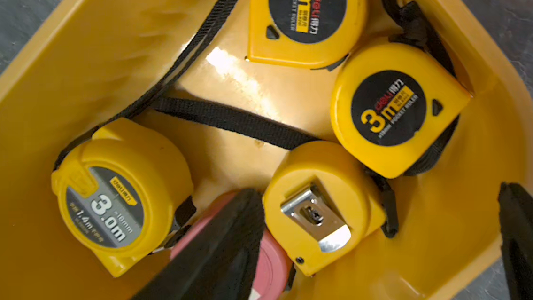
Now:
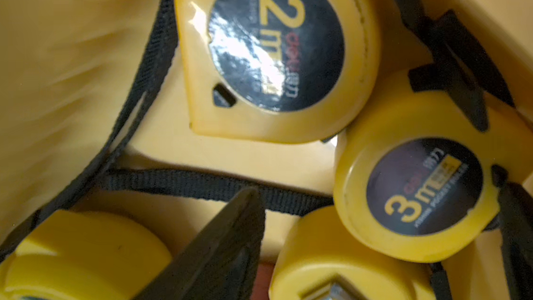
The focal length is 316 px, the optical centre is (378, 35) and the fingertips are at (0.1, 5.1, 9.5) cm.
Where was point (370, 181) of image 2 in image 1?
[354, 95]
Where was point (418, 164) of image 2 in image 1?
[386, 88]
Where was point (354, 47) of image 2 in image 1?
[352, 3]
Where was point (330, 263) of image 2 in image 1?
[312, 169]
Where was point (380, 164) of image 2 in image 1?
[361, 85]
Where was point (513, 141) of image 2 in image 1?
[447, 86]
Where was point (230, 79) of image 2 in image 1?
[277, 21]
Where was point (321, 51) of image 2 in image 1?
[333, 5]
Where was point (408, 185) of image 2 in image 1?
[378, 103]
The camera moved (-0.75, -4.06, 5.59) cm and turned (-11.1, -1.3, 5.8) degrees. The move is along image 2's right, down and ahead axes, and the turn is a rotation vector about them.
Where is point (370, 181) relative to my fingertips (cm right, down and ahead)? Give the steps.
Same point in image 1: (354, 95)
Lens distortion: small
Without the rotation = (354, 95) rotated by (11.1, 1.3, -5.8) degrees = (365, 35)
Disparity in y = 35 - 181 = -146 px
Pixels from centre = 35 - 35 = 0 px
Depth = (focal length * move down - pixels from centre * move ahead) / disparity = (316 * (-4.06) - 0 * 5.59) / (-146) = (-1282.96 - 0) / (-146) = -1282.96 / (-146) = 8.8 cm
Right of the camera ≈ -0.2 cm
Down from the camera ≈ 3.8 cm
From the fingertips = (right, down, depth) - fingertips = (-0.2, 3.8, 8.8) - (0.1, 5.1, 9.5) = (-0.3, -1.3, -0.7) cm
Would closing now pinch that exact spot? maybe
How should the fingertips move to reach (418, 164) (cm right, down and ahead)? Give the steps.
Same point in image 1: (386, 88)
Lens distortion: small
Without the rotation = (386, 88) rotated by (11.1, 1.3, -5.8) degrees = (395, 25)
Disparity in y = 25 - 164 = -139 px
Pixels from centre = 25 - 35 = -10 px
Depth = (focal length * move down - pixels from centre * move ahead) / disparity = (316 * (-4.06) - (-10) * 5.59) / (-139) = (-1282.96 - (-55.9)) / (-139) = -1227.06 / (-139) = 8.8 cm
Right of the camera ≈ 1.1 cm
Down from the camera ≈ 3.3 cm
From the fingertips = (right, down, depth) - fingertips = (1.1, 3.3, 8.8) - (0.1, 5.1, 9.5) = (1.0, -1.8, -0.7) cm
Would closing now pinch that exact spot? no
